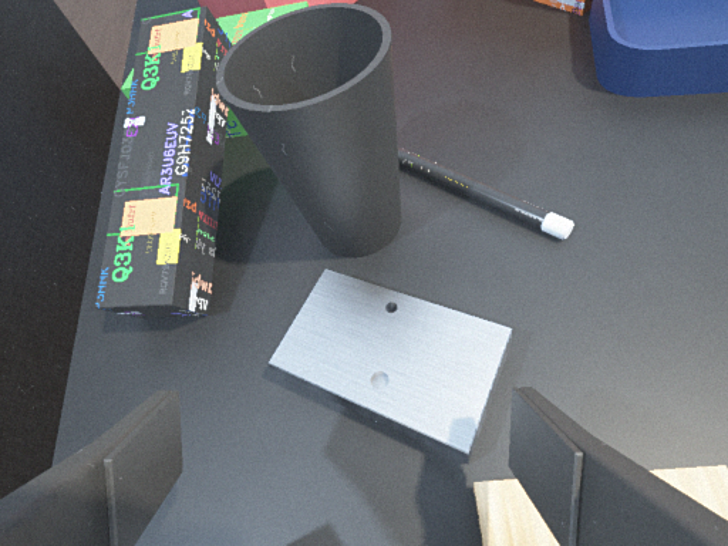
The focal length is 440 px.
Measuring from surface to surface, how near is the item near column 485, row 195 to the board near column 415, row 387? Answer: 59 millimetres
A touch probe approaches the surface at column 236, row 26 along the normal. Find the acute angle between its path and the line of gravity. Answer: 0°
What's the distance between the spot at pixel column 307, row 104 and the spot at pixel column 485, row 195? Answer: 114 millimetres
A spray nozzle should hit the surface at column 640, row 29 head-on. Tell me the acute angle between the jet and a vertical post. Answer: 0°
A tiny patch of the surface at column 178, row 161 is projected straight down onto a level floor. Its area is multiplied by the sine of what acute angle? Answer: 72°
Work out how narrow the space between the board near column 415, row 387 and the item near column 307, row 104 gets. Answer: 17 millimetres
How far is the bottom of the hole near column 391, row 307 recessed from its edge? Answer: 7 millimetres
